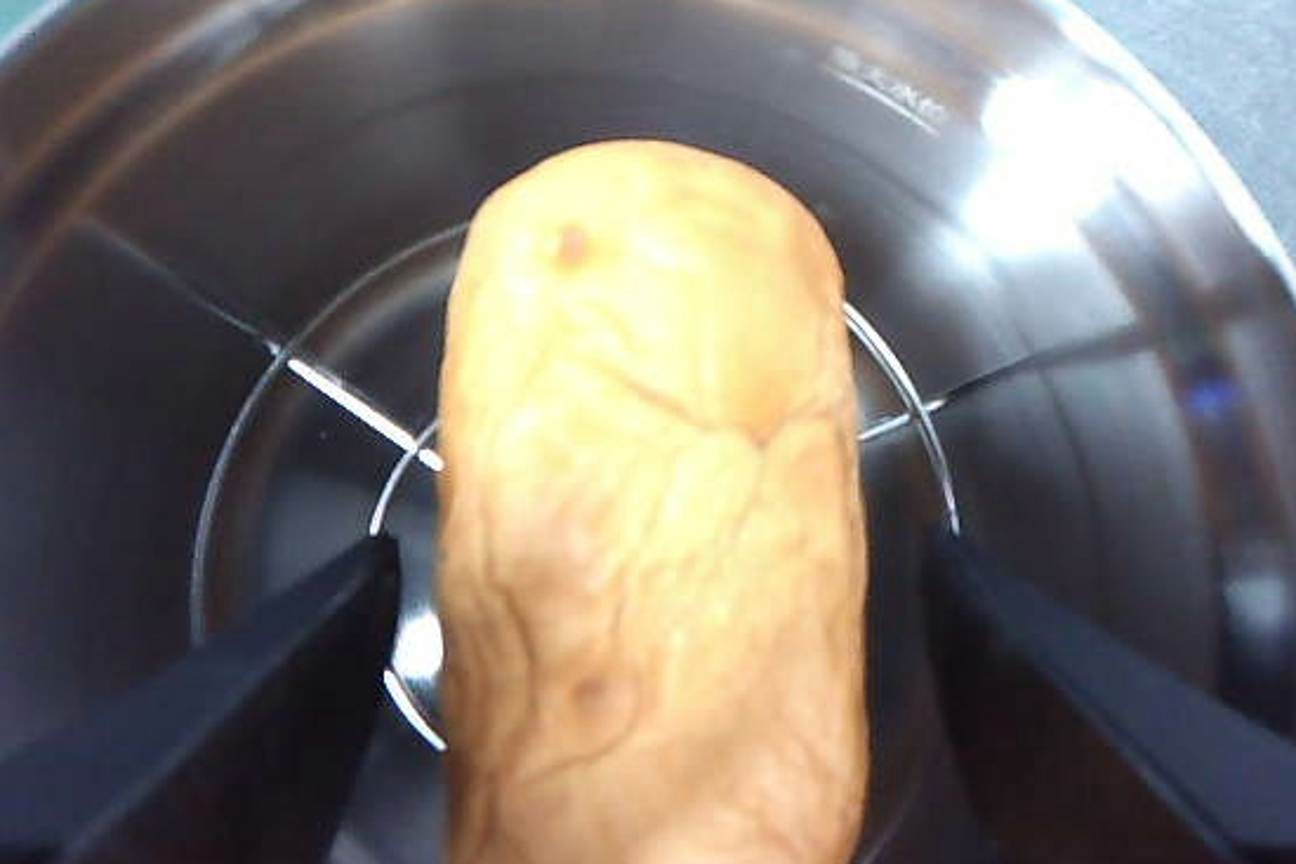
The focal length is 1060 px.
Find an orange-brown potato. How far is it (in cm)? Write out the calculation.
Position in the image: (653, 504)
Edge pixels: (441, 508), (863, 508)
Span in pixels = 863 - 441 = 422 px
Physical span ≈ 4.4 cm
Distance from the camera = focal length · physical span / span in pixels = 1060 · 4.4 / 422 = 11.1 cm
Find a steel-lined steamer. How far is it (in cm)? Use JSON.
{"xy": [1016, 57], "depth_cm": 11.2}
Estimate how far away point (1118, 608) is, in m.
0.119
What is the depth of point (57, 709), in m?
0.116
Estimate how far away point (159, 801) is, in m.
0.074
